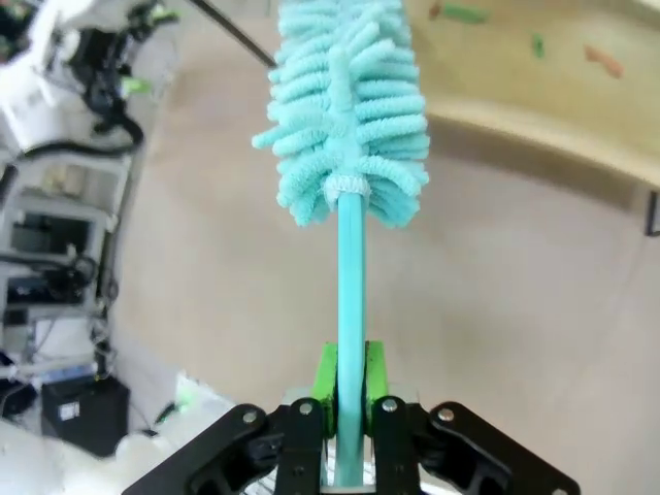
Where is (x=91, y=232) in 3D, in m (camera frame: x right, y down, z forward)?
(-1.332, -0.129, 1.776)

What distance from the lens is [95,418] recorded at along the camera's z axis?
1664 millimetres

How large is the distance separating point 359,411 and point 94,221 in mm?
2132

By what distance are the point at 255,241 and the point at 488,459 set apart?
47.5cm

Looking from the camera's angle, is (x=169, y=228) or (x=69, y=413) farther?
(x=69, y=413)

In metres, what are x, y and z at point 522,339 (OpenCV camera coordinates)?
(0.227, 0.099, 0.390)

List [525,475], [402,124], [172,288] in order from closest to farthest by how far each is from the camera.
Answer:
[525,475] → [402,124] → [172,288]

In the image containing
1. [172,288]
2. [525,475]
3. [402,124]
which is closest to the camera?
[525,475]

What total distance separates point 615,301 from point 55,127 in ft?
2.594

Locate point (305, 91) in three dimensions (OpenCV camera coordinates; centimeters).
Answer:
(-0.9, -6.2, 13.0)

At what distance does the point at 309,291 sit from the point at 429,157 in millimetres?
232

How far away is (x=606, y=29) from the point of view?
21.9 cm

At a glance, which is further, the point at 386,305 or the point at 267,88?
the point at 267,88

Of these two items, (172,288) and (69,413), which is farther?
(69,413)

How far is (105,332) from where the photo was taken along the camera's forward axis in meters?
1.904

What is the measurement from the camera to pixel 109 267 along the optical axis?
1930 millimetres

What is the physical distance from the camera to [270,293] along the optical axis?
1.679 feet

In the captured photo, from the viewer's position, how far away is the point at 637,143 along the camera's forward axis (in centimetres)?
21.5

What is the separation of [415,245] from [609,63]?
302mm

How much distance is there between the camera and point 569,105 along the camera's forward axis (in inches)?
9.36

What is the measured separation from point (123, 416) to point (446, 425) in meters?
2.377

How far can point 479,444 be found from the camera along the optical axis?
8.1cm

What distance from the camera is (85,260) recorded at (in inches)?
68.20
